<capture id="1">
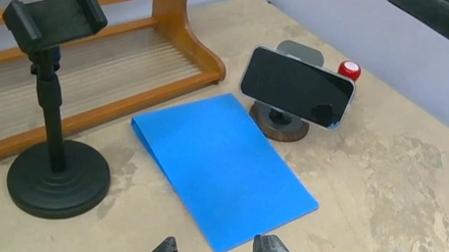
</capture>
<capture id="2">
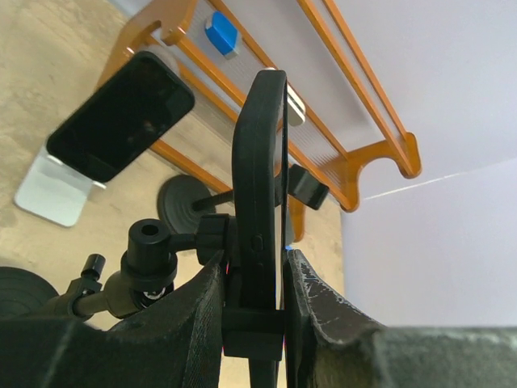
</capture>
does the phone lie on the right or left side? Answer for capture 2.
Left.
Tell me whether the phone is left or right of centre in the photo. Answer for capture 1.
Right.
